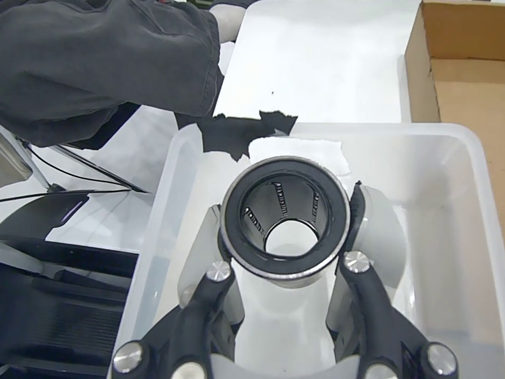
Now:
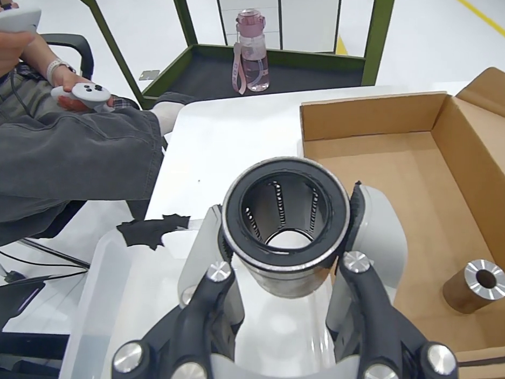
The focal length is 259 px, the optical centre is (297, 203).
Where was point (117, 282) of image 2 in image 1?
[189, 196]
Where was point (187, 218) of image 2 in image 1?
[292, 120]
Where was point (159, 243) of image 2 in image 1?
[244, 152]
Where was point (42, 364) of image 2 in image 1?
[84, 276]
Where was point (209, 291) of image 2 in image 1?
on the gripper
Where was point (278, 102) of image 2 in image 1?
[370, 8]
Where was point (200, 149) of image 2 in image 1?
[273, 55]
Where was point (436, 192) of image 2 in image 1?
out of view
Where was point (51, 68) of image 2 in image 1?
out of view
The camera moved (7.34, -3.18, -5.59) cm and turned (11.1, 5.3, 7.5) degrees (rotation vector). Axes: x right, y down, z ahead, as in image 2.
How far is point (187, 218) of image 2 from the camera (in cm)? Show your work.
Same point in image 1: (292, 120)
Lens distortion: small
Without the rotation = (292, 120) rotated by (-11.1, -5.3, -7.5) degrees = (261, 175)
Parallax in x = 261 - 187 = 74 px
Pixels from centre = 261 - 297 = -36 px
Depth = (focal length * move right - pixels from centre * move ahead) / parallax = (259 * 7.34 - (-36) * (-5.59)) / 74 = (1901.06 - 201.24) / 74 = 1699.82 / 74 = 23.0 cm
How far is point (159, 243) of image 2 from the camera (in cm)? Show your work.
Same point in image 1: (244, 152)
Lens distortion: small
Without the rotation = (244, 152) rotated by (-11.1, -5.3, -7.5) degrees = (217, 211)
Parallax in x = 217 - 159 = 58 px
Pixels from centre = 217 - 297 = -80 px
Depth = (focal length * move right - pixels from centre * move ahead) / parallax = (259 * 7.34 - (-80) * (-5.59)) / 58 = (1901.06 - 447.2) / 58 = 1453.86 / 58 = 25.1 cm
